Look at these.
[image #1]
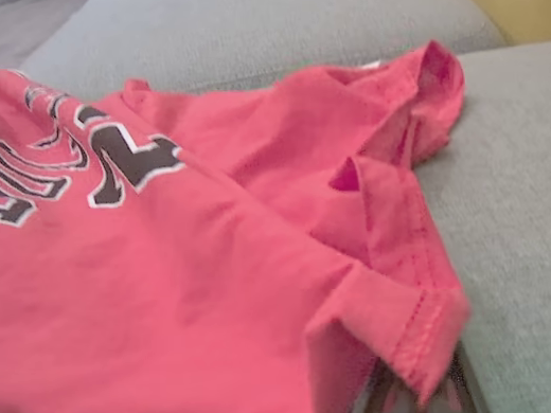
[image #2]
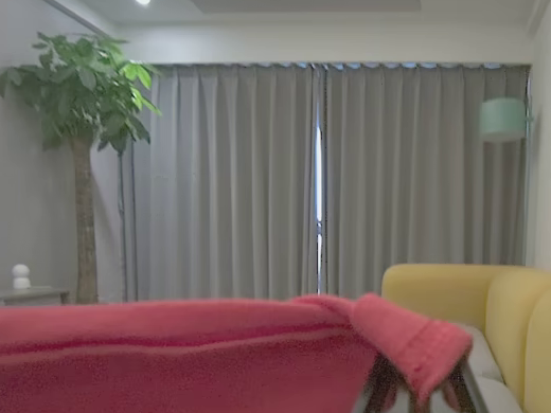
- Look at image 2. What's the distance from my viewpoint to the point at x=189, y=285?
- Approx. 4.079m
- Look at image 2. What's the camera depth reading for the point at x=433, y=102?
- Approx. 3.699m
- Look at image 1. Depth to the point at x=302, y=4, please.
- Approx. 0.617m
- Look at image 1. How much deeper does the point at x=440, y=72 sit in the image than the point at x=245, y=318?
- Approx. 0.129m
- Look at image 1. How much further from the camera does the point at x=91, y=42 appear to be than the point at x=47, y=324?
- Approx. 0.473m
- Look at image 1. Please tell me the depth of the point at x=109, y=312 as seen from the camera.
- Approx. 0.183m
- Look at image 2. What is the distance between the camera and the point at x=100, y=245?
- Approx. 3.952m
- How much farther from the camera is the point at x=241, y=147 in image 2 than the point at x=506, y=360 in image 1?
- 3.945m
